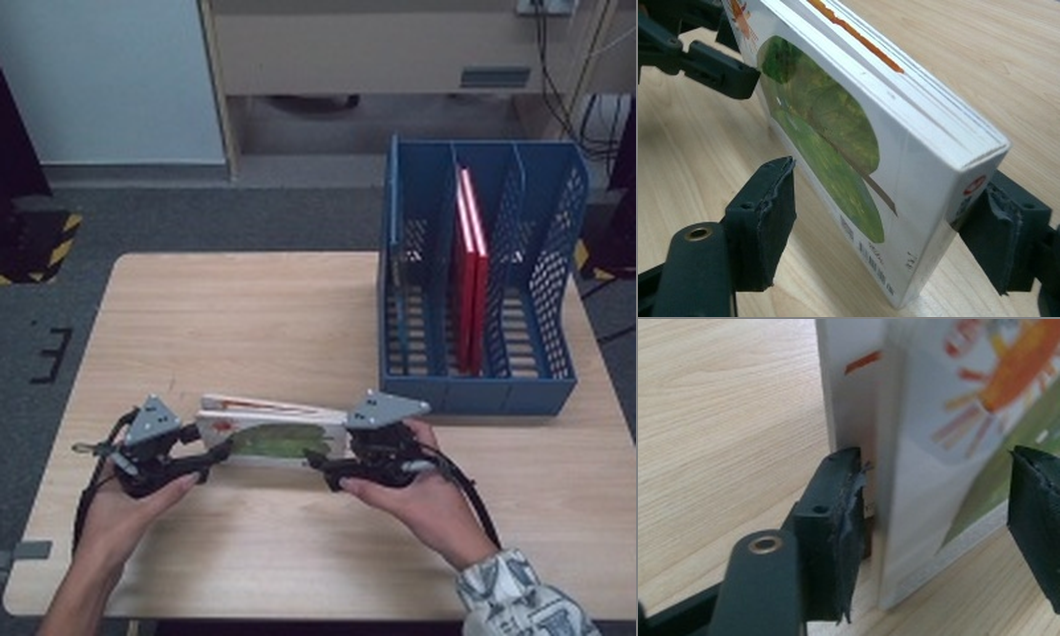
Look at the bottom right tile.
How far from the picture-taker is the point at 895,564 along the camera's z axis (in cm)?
12.4

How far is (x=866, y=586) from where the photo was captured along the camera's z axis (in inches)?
6.12

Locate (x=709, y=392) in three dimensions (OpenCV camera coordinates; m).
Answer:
(-0.075, -0.047, 0.220)

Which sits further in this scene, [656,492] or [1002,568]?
[656,492]

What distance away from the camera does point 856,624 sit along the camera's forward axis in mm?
147

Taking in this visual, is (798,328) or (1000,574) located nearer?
(1000,574)

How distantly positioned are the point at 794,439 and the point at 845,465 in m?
0.111

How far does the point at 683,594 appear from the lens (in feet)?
0.513

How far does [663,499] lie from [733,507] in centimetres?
3.0

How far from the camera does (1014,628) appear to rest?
0.143 m

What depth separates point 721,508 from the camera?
0.177 m

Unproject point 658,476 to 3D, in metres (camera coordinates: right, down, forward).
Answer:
(-0.086, -0.001, 0.188)

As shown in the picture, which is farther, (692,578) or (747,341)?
(747,341)

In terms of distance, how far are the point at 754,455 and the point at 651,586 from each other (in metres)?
0.070

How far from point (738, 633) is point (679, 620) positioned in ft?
0.065

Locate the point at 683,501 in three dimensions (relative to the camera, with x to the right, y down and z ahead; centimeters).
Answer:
(-7.2, 1.0, 18.0)

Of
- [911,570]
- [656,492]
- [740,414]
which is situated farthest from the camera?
[740,414]

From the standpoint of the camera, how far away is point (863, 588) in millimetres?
155

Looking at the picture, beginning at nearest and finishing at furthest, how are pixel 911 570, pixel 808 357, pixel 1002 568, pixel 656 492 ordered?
pixel 911 570
pixel 1002 568
pixel 656 492
pixel 808 357

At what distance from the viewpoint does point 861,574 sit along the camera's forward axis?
159 millimetres

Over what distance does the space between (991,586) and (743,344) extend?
7.81 inches

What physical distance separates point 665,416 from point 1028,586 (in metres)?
0.192

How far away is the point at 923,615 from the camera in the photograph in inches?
5.81
